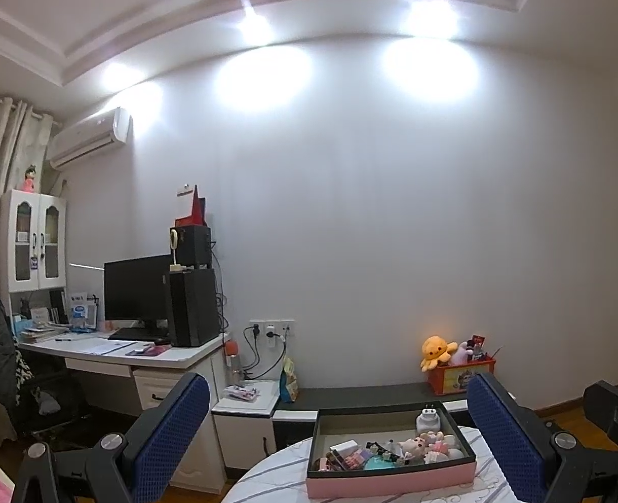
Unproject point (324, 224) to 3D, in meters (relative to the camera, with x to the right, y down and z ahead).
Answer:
(0.078, -0.137, 1.599)

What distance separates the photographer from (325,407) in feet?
4.278

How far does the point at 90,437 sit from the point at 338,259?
6.568ft

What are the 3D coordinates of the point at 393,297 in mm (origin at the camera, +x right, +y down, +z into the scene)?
(430, 230, 1529)

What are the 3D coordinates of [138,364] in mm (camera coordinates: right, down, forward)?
(-747, 462, 1135)

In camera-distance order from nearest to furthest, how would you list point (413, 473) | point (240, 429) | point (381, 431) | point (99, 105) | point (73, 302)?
point (413, 473), point (381, 431), point (240, 429), point (73, 302), point (99, 105)

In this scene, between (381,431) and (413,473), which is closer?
(413,473)

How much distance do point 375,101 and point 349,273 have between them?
3.247 ft

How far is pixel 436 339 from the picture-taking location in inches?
53.86

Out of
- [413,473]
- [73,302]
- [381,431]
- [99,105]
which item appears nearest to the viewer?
[413,473]

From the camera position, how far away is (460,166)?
5.017ft

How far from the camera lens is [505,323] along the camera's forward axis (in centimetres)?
143.6

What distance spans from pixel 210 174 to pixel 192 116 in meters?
0.454

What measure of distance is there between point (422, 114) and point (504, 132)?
0.525m

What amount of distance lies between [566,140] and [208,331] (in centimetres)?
246.6

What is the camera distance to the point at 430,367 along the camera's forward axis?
4.300 feet

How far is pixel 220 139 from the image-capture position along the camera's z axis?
172.0 centimetres

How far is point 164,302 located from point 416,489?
1.506 m

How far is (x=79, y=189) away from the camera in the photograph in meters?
1.878

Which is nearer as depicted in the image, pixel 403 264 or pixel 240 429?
pixel 240 429

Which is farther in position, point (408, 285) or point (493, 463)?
point (408, 285)

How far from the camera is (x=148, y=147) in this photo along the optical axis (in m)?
1.795

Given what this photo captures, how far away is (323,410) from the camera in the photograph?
23.32 inches
